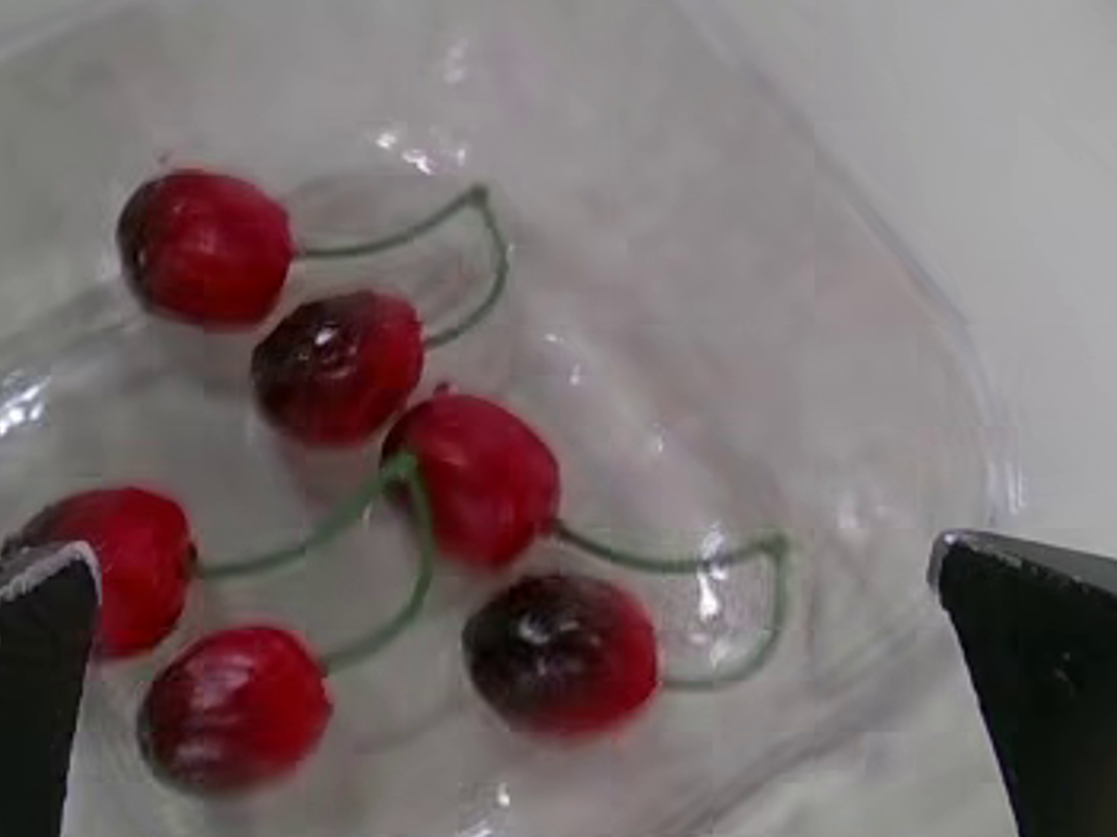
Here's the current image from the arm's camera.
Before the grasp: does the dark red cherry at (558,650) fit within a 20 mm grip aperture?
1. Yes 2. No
2
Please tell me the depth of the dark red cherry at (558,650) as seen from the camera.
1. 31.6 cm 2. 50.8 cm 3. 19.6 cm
3
